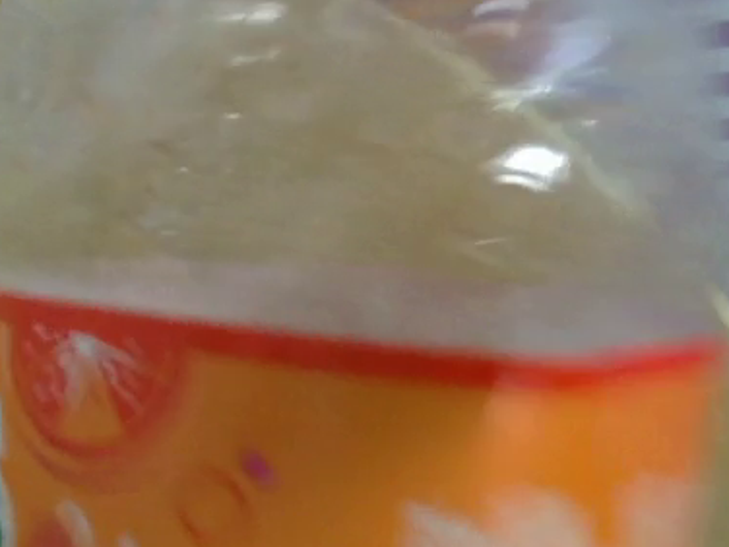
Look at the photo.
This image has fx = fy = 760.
How much distance separates the camera from the surface at (107, 352)?
approx. 5.3cm

How far does the camera sit from the blurred orange-labelled bottle at (344, 495)?
approx. 5.0cm

How far back from the surface at (569, 452) is the surface at (28, 41) along the optical axis?
approx. 7.9cm

Does the surface at (105, 352) sit beyond the 3cm mark from the camera?
yes

How far off is the surface at (627, 536) from whoever took this picture?
approx. 5.9cm

